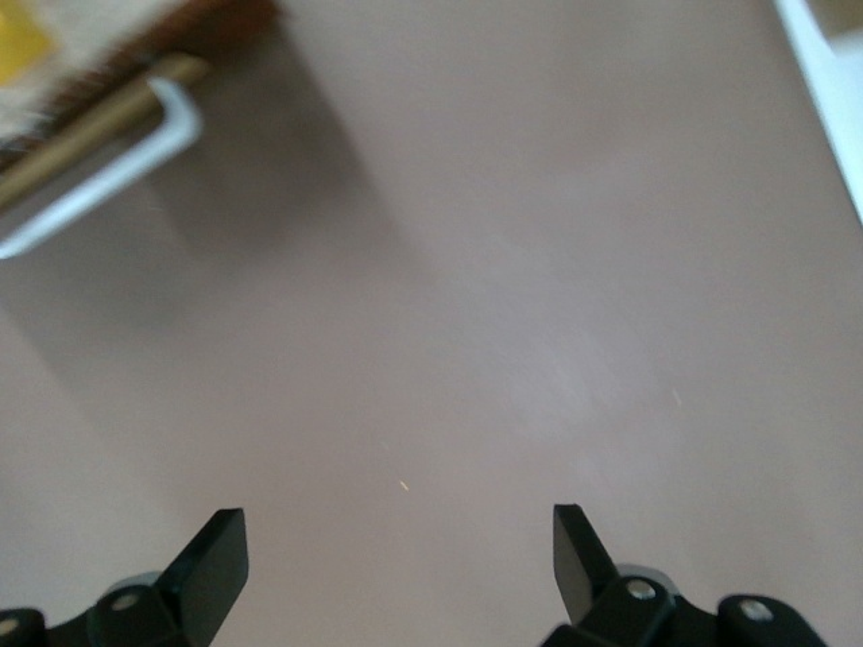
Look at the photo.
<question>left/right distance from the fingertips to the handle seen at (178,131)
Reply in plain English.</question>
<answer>My estimate is 143 millimetres to the left.</answer>
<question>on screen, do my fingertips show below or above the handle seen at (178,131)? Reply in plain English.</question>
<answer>In the photo, the fingertips are below the handle seen at (178,131).</answer>
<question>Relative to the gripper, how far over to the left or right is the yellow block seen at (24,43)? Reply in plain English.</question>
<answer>My estimate is 210 millimetres to the left.</answer>
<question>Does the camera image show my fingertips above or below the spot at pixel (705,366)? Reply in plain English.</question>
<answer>The fingertips appear below the spot at pixel (705,366) in the camera image.</answer>
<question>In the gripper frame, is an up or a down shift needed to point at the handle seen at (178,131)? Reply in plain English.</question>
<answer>The gripper should go up.</answer>
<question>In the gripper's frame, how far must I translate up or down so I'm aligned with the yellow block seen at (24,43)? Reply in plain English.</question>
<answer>Move 198 millimetres up.</answer>
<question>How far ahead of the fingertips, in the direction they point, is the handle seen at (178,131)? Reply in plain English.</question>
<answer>The handle seen at (178,131): 172 millimetres.</answer>
